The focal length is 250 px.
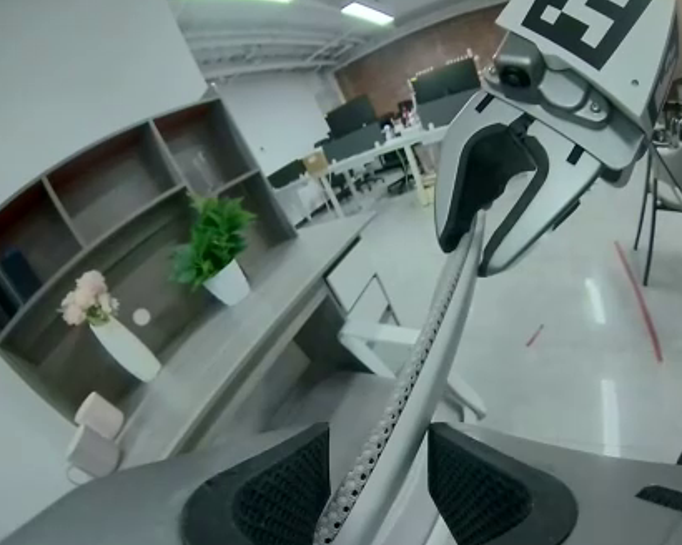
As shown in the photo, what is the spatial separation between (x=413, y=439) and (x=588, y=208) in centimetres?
231.1

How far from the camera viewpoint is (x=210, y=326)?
0.62m

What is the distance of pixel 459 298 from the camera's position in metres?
0.12

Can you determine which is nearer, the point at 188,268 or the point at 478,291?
the point at 188,268

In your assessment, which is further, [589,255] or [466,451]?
[589,255]

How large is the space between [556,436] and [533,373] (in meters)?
0.26

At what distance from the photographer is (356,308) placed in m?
0.73

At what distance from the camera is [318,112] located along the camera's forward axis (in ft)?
15.54

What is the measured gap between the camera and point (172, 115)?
629 mm

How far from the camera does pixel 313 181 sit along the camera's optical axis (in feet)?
14.31

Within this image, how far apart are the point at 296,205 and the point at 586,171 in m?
4.37

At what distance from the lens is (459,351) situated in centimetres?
99.2

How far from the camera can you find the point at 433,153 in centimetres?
250.9

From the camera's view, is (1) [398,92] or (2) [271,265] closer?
(2) [271,265]

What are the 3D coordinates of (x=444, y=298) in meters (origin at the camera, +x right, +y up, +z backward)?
(0.051, -0.012, -0.116)

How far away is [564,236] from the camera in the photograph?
1264 mm

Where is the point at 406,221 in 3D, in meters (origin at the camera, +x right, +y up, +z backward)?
(0.672, 0.537, -2.542)

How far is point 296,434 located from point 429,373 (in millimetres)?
57

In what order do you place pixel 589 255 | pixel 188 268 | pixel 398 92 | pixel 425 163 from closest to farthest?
pixel 188 268 → pixel 589 255 → pixel 425 163 → pixel 398 92

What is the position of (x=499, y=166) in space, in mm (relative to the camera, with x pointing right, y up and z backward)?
(116, 83, -162)

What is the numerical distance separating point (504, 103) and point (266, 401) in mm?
998

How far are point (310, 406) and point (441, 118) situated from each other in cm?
251.8

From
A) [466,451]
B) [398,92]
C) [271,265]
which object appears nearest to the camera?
[466,451]
